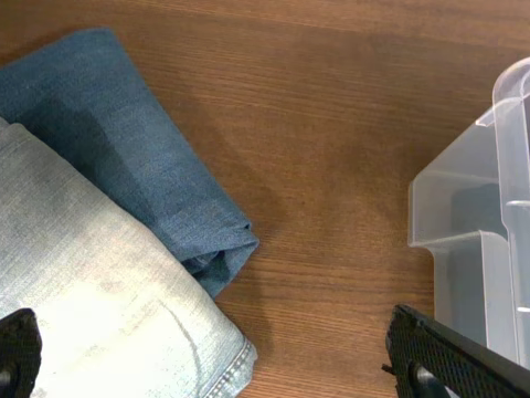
Operator: How far does the arm still need to advance before the fingertips are even with the blue cloth @ x=72, y=92 in cm? Round it. Leave out the unit.
Robot: 22
Operator: What's the lateral misalignment of the container @ x=506, y=159 relative to the jaws in cm? Round it.
Robot: right by 15
Operator: In the wrist view, how should the gripper be shifted to sit in line with the blue cloth @ x=72, y=92 in cm? Round it.
Robot: left by 12 / up by 2
